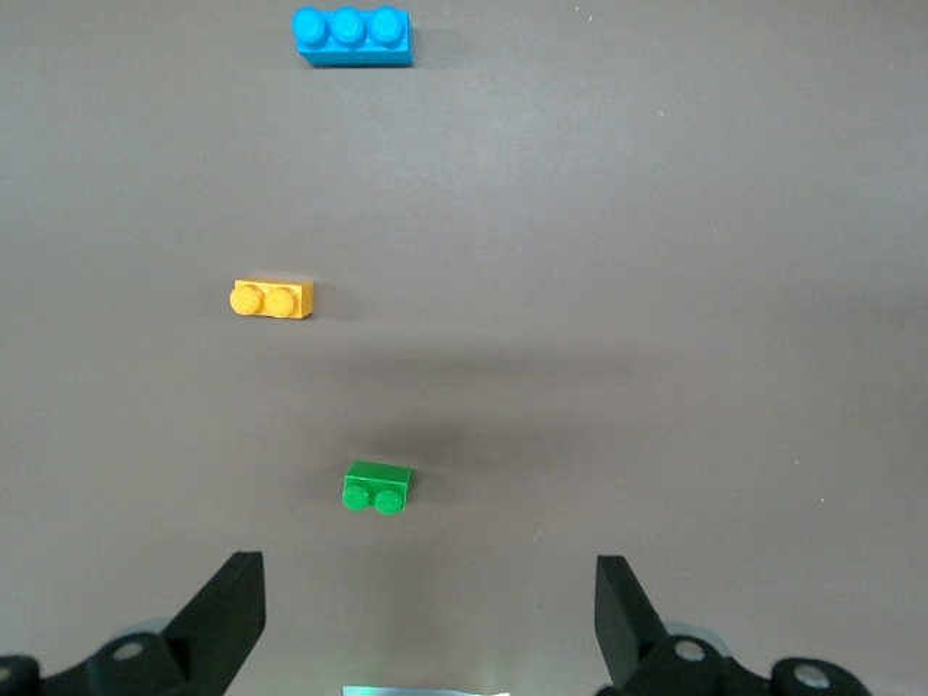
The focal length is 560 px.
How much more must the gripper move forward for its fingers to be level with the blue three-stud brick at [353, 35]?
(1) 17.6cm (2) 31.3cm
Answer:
2
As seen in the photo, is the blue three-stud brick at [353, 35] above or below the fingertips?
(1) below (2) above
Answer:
2
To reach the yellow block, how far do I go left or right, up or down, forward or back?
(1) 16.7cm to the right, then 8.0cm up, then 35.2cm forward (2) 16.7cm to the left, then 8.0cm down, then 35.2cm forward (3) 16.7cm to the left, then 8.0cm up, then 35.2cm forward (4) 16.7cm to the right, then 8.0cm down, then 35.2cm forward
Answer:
3
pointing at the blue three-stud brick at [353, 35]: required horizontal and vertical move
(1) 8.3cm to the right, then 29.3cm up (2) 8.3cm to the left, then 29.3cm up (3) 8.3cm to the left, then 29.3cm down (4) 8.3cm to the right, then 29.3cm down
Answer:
2
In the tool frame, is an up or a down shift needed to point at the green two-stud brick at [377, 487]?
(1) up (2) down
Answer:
2
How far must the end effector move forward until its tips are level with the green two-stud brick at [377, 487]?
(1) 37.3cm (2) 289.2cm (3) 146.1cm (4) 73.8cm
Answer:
1
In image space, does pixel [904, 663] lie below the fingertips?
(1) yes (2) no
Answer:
1
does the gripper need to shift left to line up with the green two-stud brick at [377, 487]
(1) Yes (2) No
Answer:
1
